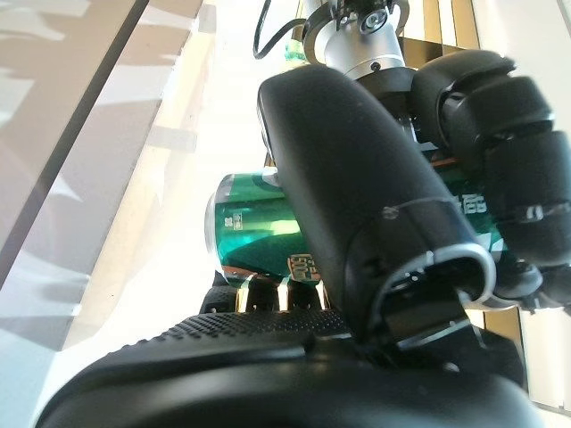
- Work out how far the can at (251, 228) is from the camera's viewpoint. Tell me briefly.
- The depth is 10.3 centimetres.
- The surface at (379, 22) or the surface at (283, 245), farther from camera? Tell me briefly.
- That would be the surface at (379, 22).
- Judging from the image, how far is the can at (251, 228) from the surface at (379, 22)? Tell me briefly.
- Best guess: 14.8 centimetres.
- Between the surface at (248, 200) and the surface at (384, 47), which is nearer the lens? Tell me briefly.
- The nearer one is the surface at (248, 200).
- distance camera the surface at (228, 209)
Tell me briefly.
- About 10.4 centimetres.
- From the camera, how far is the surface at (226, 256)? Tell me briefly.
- 10.6 centimetres or so.
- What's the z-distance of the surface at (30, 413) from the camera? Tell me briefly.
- Its depth is about 11.2 centimetres.
